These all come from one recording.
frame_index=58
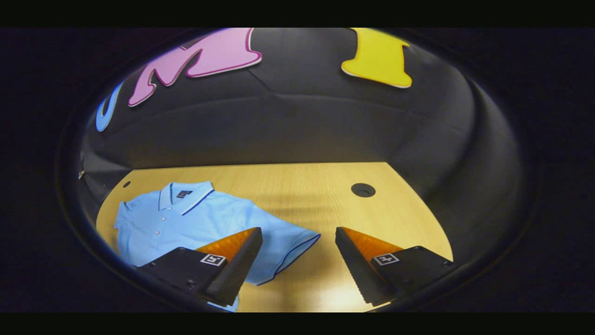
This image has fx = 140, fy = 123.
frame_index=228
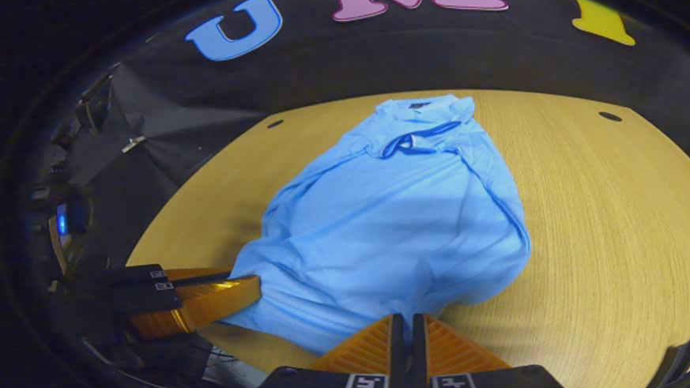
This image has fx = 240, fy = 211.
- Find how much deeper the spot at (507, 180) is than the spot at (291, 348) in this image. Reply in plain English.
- Around 2.3 in, I think.
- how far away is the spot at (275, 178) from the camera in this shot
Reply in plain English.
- About 18.0 in.
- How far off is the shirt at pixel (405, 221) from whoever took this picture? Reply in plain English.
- About 9.5 in.
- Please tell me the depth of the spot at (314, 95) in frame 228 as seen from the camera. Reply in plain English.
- Looks like 29.4 in.
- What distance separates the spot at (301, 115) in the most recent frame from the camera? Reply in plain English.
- That's 28.4 in.
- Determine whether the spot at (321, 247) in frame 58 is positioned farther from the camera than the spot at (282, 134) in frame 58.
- No.
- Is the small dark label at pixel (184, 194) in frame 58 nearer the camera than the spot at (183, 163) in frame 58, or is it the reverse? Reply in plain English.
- The small dark label at pixel (184, 194) in frame 58 is nearer the lens.
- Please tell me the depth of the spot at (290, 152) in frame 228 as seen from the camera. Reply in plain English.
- I'd estimate 20.2 in.
